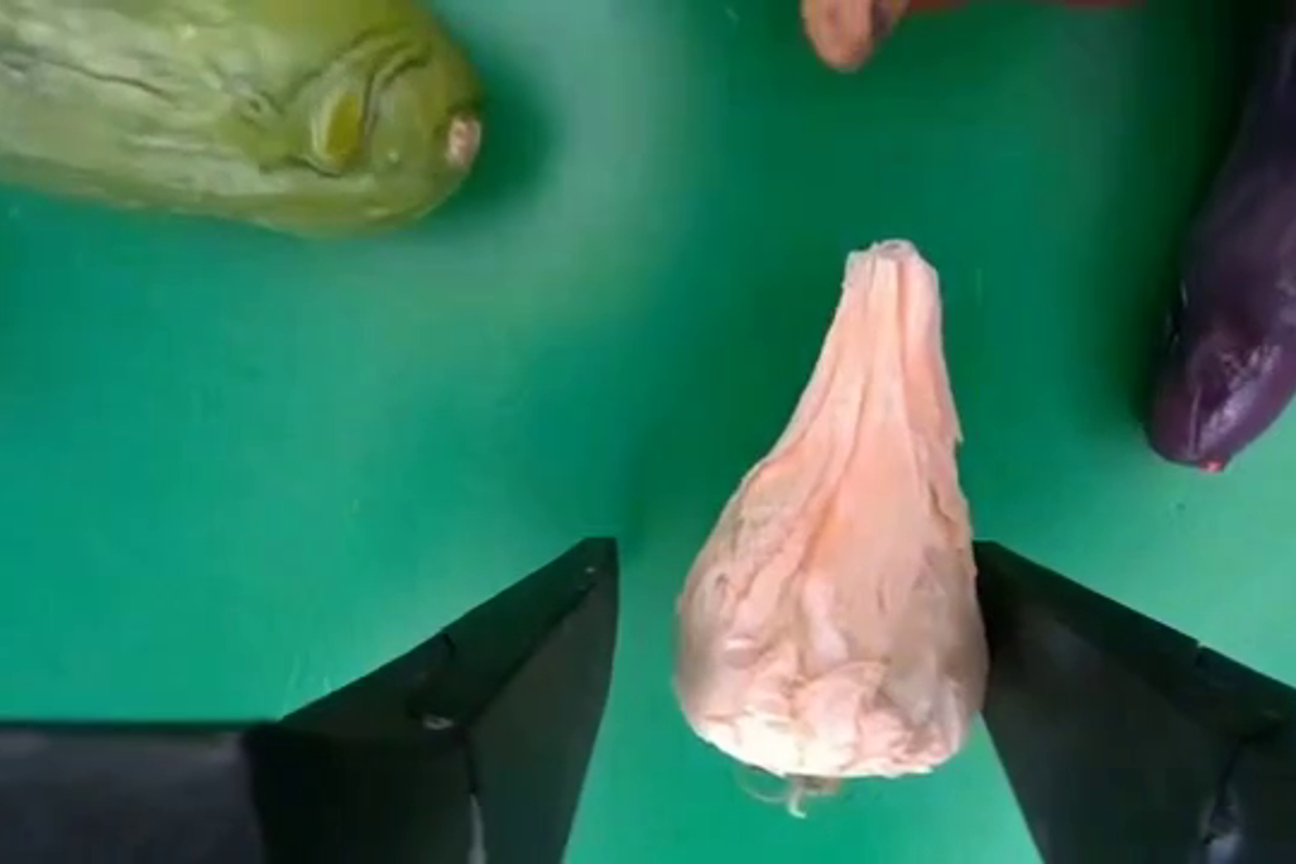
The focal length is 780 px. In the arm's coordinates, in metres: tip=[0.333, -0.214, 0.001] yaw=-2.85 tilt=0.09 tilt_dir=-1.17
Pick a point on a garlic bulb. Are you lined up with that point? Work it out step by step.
Garlic bulb: at (826, 613)
Going straight down, the gripper lands at: (765, 576)
Error right in the picture ≈ 0.005 m
Error up in the picture ≈ 0.006 m, after correcting for the viewing angle (in raw pixels, the point is below the landing spot)
Picture right, in the arm's axes = (cos(yaw), sin(yaw)) = (cos(-2.85), sin(-2.85)) = (-0.958, -0.287)
Picture up, in the arm's axes = (-sin(yaw), cos(yaw)) = (0.287, -0.958)
Move = error right × picture right + error up × picture up = 0.005 × (-0.958, -0.287) + 0.006 × (0.287, -0.958) = (-0.003, -0.007) m
New position = tip + move = (0.333, -0.214) + (-0.003, -0.007) = (0.330, -0.221) m
Distance to move = √((-0.003)² + (-0.007)²) = 0.008 m
Lined up (within 0.02 m)? 0.008 < 0.02, so yes
